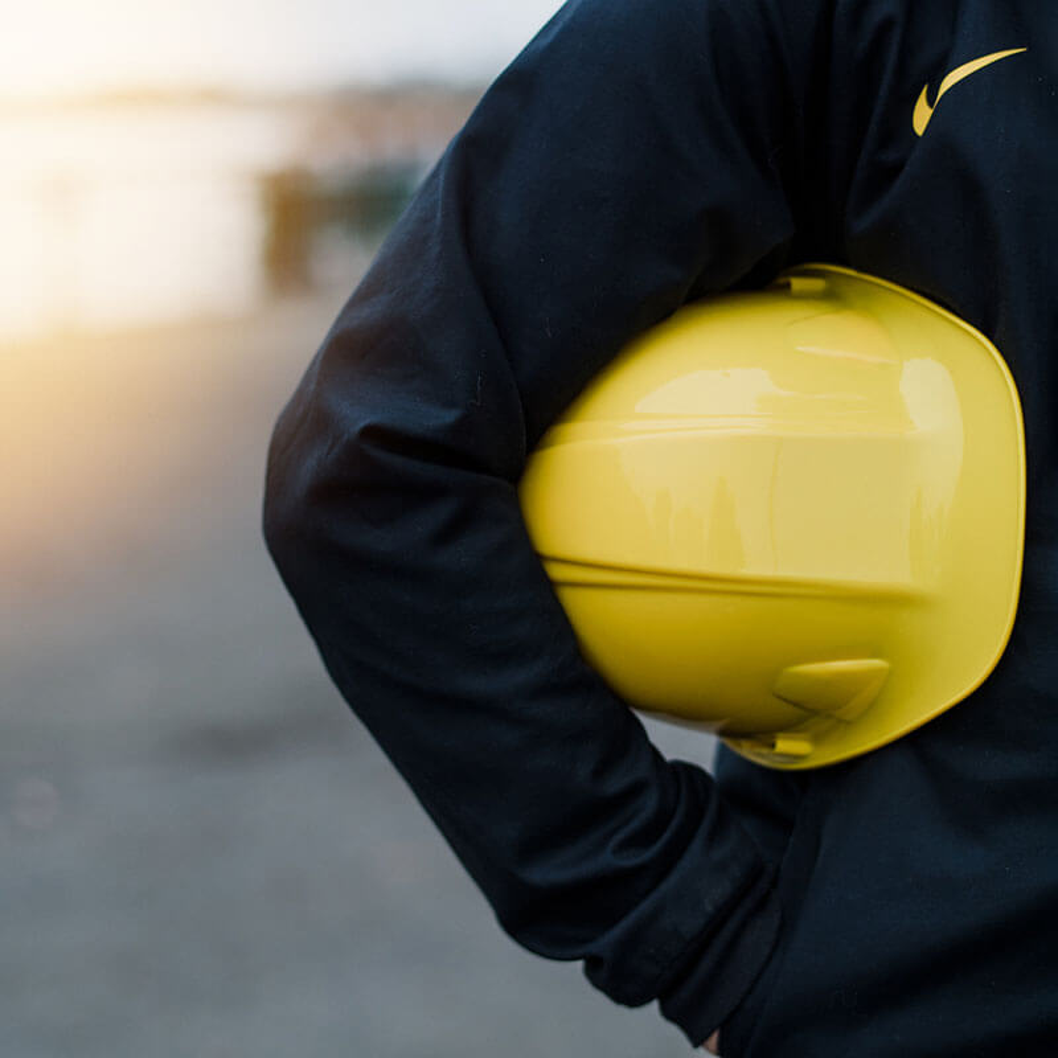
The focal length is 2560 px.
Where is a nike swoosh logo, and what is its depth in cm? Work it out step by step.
Pixel: (952, 82)
Edges: (911, 118), (1026, 48)
Size in pixels = √((1026 - 911)² + (118 - 48)²) = 135 px
True size ≈ 6.0 cm
Depth = focal length · true size / size in pixels = 2560 · 6.0 / 135 = 113.8 cm
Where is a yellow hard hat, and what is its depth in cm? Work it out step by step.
Pixel: (790, 515)
Edges: (564, 606), (1020, 419)
Size in pixels = √((1020 - 564)² + (606 - 419)²) = 493 px
True size ≈ 22.5 cm
Depth = focal length · true size / size in pixels = 2560 · 22.5 / 493 = 116.8 cm
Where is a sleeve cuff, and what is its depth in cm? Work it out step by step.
Pixel: (724, 966)
Edges: (681, 1028), (773, 877)
Size in pixels = √((773 - 681)² + (1028 - 877)²) = 177 px
True size ≈ 8.4 cm
Depth = focal length · true size / size in pixels = 2560 · 8.4 / 177 = 121.5 cm
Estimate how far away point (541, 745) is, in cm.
118.9
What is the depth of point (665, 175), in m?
1.145
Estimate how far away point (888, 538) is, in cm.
115.9
